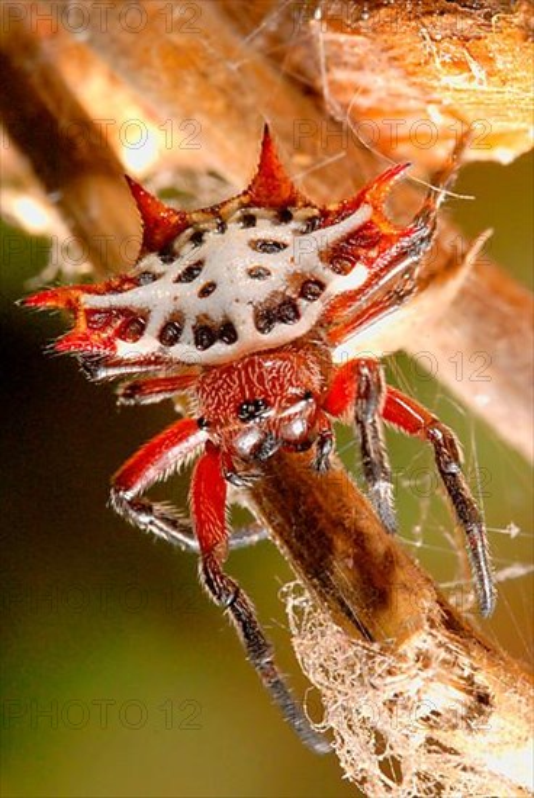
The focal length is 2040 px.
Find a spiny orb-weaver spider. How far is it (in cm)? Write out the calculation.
Pixel: (260, 363)
Edges: (264, 132), (312, 746)
Apparent span = √((312 - 264)² + (746 - 132)²) = 616 px
Physical span ≈ 1.7 cm
Depth = focal length × physical span / apparent span = 2040 × 1.7 / 616 = 5.6 cm
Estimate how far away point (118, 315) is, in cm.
5.6
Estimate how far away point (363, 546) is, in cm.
5.1
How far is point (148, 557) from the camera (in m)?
0.071
